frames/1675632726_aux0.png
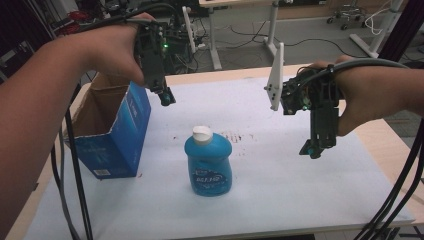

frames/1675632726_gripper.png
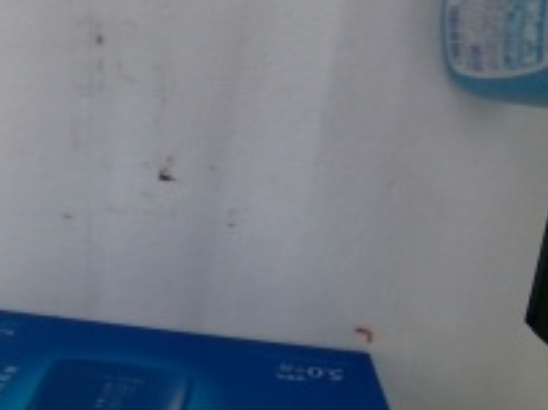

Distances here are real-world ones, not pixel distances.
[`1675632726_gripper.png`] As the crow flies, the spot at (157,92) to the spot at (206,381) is 14 centimetres.
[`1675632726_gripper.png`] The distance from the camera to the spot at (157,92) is 29 centimetres.
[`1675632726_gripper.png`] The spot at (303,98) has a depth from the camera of 29 centimetres.
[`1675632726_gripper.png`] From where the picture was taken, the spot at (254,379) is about 28 centimetres away.
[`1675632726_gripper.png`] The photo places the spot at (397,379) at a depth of 33 centimetres.
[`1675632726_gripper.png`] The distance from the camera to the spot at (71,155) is 30 centimetres.
